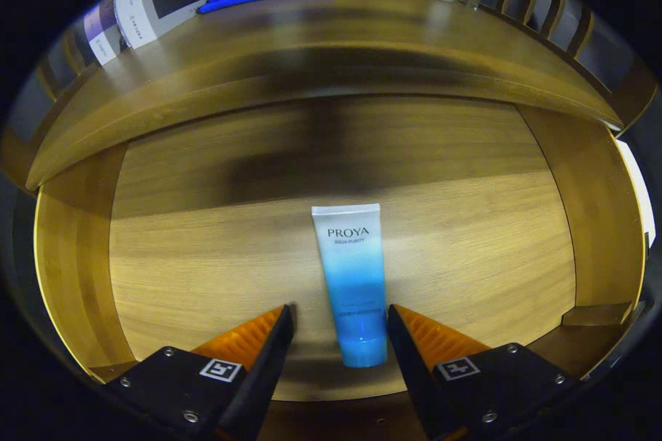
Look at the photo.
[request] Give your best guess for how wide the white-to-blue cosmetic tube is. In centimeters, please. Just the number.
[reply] 3.7
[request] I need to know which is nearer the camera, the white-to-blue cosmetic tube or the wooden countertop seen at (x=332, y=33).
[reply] wooden countertop
